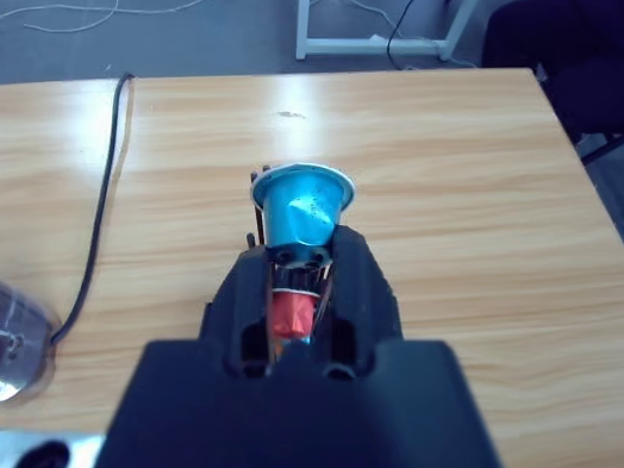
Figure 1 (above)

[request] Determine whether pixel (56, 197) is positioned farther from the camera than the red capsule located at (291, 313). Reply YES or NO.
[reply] YES
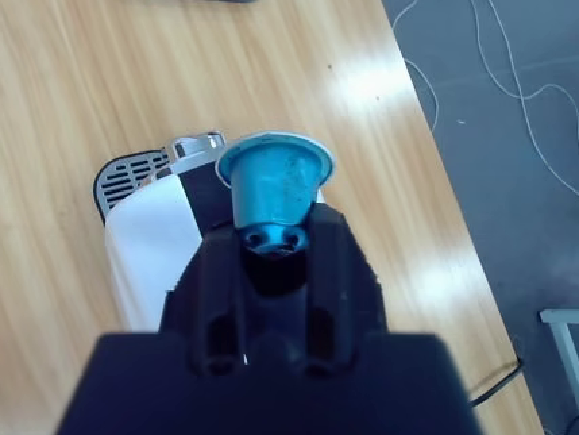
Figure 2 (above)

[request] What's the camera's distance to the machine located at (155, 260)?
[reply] Maybe 15.6cm.
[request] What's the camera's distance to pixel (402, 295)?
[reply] Estimated at 45.3cm.
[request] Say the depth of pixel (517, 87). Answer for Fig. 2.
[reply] Roughly 193.8cm.
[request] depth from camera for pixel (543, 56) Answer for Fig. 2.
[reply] The depth is 207.8cm.
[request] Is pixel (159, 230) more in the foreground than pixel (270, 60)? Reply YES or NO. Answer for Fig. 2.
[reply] YES
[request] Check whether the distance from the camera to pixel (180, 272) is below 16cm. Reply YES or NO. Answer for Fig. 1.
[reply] NO
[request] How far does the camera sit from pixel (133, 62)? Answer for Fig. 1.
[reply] 164.1cm or so.
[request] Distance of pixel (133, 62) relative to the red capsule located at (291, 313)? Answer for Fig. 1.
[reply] Estimated: 184.8cm.
